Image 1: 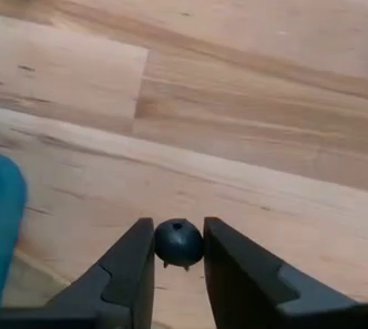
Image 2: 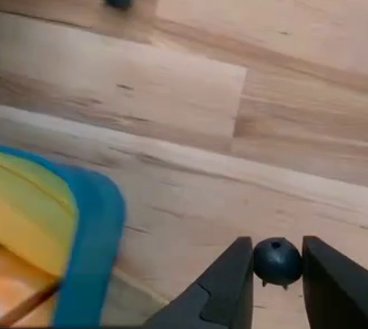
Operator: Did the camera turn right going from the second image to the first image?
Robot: yes
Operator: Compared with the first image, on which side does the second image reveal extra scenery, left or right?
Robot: left
